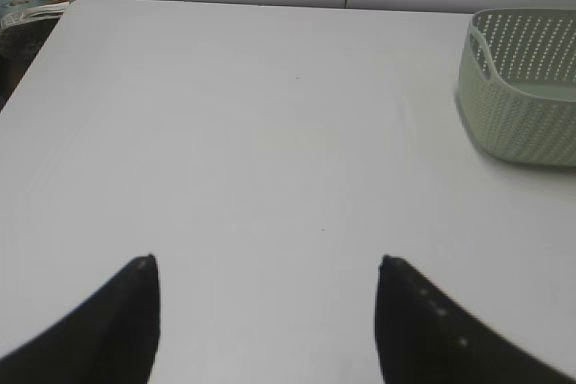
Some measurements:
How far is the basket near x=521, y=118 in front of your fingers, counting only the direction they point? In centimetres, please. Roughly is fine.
about 32 cm
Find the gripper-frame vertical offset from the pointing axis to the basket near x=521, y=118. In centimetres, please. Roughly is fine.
5 cm down
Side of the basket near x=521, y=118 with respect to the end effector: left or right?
right
